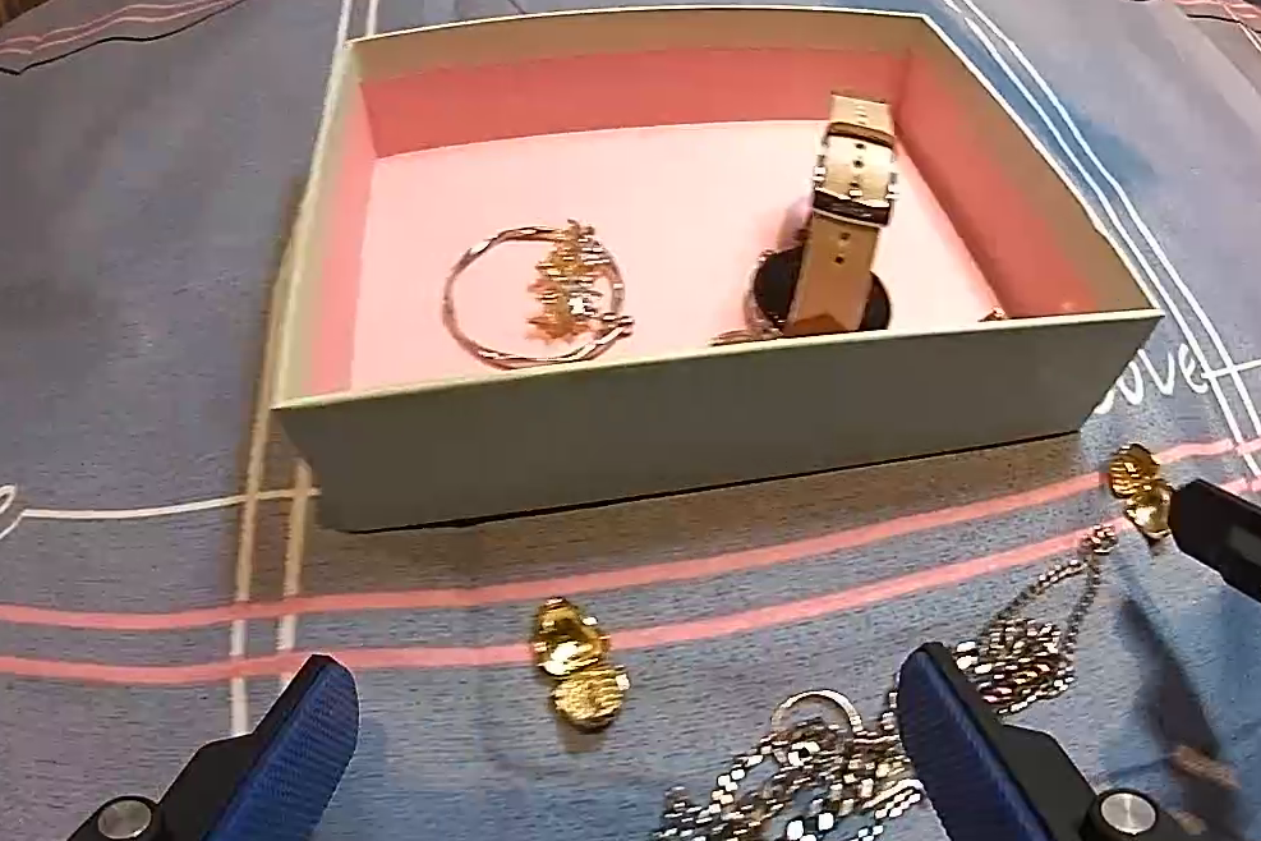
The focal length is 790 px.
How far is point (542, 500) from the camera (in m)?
0.176
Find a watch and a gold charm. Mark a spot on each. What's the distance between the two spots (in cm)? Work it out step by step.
Watch: pixel (859, 151), depth: about 16.9 cm
Gold charm: pixel (567, 647), depth: about 16.1 cm
Difference in the image plane: about 13.0 cm
Depth difference = 16.9 - 16.1 = 0.8 cm
Distance = sqrt(difference in the image plane^2 + depth difference^2) = sqrt(13.0^2 + 0.8^2) = 13.0 cm
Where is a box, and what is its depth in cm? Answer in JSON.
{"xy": [661, 128], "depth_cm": 26.1}
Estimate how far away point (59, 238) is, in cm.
23.0
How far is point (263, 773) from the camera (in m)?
0.082
